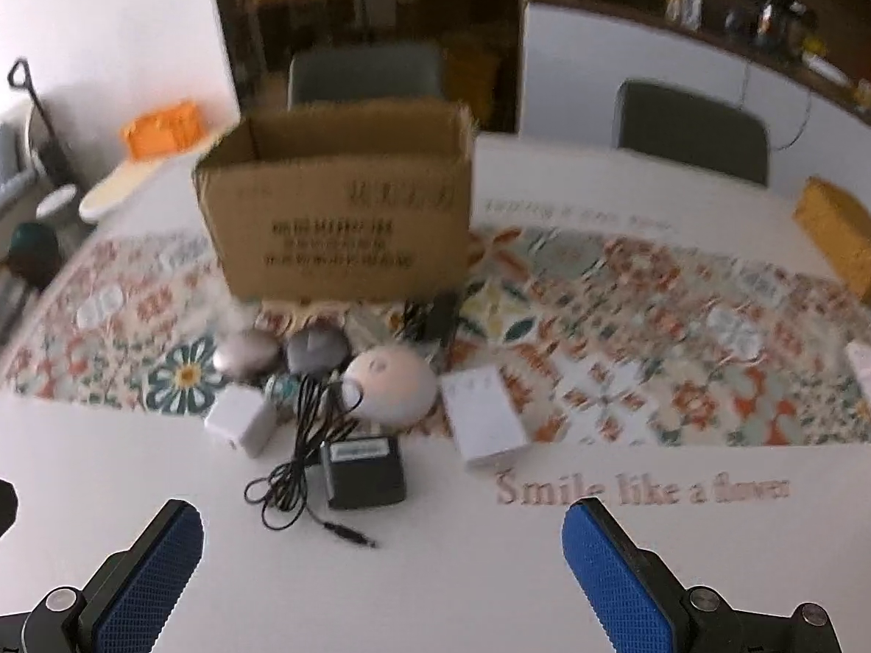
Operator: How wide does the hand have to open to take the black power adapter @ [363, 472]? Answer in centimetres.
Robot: Roughly 5.1 centimetres.
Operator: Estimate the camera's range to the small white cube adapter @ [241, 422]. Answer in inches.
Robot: The camera is 12.6 inches from the small white cube adapter @ [241, 422].
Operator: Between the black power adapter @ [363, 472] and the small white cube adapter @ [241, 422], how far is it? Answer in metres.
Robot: About 0.099 metres, straight-line.
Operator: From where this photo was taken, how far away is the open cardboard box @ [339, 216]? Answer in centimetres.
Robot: Around 34.6 centimetres.
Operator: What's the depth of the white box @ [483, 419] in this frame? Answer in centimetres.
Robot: Depth: 32.3 centimetres.
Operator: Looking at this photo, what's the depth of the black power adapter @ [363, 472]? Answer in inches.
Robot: 11.4 inches from the camera.
